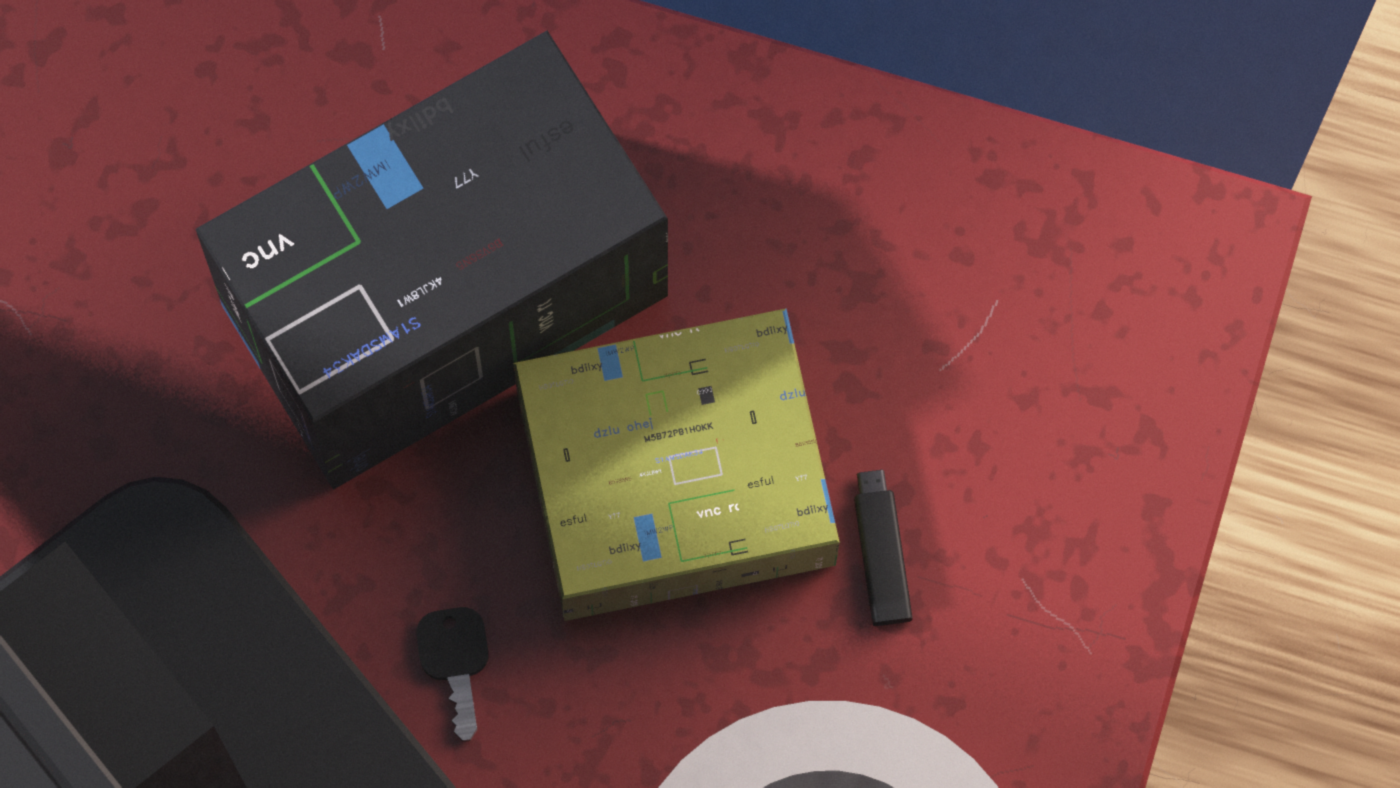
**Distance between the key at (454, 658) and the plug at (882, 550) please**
I'd say 0.13 meters.

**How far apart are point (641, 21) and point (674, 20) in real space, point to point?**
0.01 meters or so.

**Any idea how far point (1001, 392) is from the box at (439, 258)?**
Just about 0.18 meters.

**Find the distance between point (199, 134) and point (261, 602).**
Best guess: 0.15 meters.

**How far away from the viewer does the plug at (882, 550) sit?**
Approximately 1.21 meters.

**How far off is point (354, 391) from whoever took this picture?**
I'd estimate 1.15 meters.

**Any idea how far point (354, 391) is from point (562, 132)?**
Roughly 0.10 meters.

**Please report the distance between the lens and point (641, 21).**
1.26 meters, roughly.

